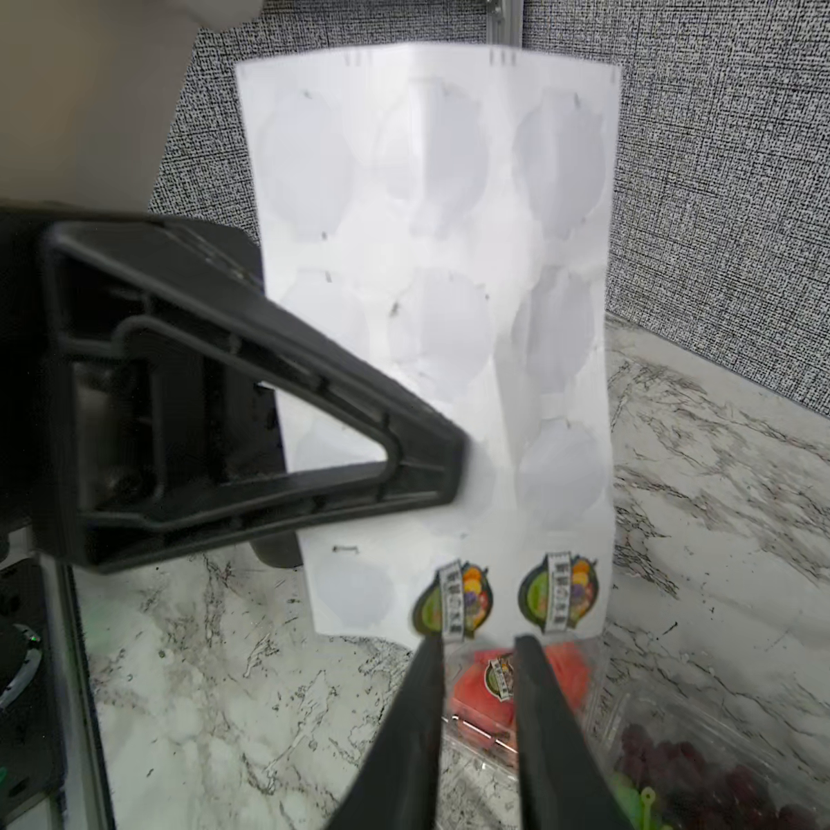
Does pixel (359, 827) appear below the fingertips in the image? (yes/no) yes
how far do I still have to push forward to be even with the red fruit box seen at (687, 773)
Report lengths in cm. 8.1 centimetres
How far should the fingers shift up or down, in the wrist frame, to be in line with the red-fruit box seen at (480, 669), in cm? 20.9 centimetres down
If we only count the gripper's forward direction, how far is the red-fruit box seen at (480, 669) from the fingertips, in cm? 14.7 centimetres
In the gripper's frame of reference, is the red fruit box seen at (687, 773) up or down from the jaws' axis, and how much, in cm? 19.5 centimetres down
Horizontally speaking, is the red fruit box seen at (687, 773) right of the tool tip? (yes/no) yes
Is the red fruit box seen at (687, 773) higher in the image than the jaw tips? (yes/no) no
